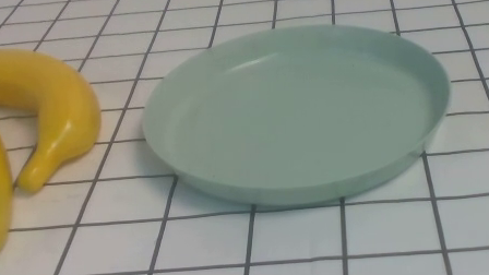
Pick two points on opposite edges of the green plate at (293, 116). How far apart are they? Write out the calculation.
Physical size ≈ 18.2 cm
Opposite edges: (145, 130), (447, 102)
Apparent size = √((447 − 145)² + (130 − 102)²) = 303 px
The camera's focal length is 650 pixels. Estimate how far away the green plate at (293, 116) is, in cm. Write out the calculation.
Depth = focal length × physical size ÷ apparent size = 650 × 18.2 ÷ 303 = 39.0 cm
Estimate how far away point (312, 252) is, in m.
0.322
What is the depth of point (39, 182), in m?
0.368
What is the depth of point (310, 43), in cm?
47.3
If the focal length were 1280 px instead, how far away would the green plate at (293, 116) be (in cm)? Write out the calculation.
Depth = focal length × physical size ÷ apparent size = 1280 × 18.2 ÷ 303 = 76.9 cm
